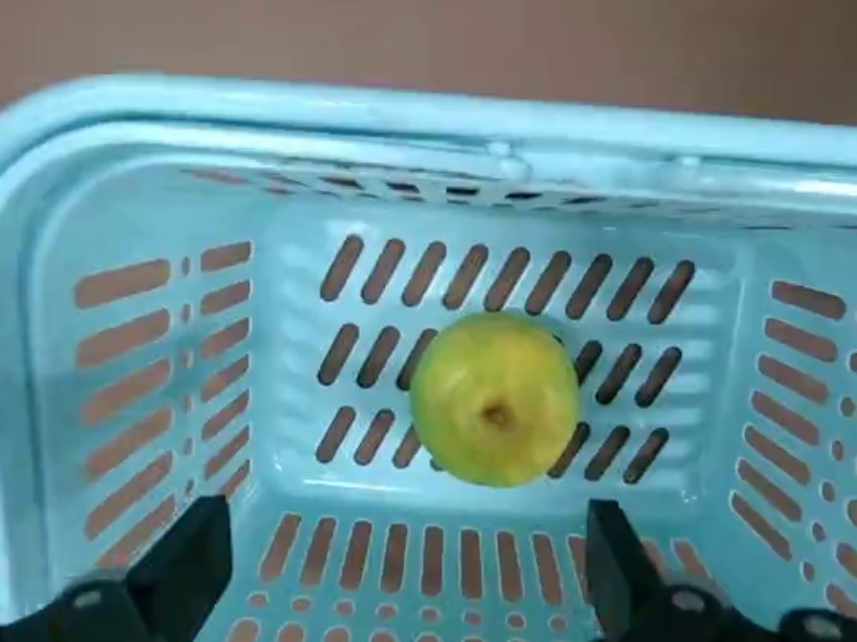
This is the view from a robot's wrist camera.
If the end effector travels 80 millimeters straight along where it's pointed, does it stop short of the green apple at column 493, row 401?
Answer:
yes
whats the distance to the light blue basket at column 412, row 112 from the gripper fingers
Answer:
~97 millimeters
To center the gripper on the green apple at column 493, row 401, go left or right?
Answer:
right
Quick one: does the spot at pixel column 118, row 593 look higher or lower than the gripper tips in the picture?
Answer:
lower
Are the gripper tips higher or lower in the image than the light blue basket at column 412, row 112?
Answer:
lower
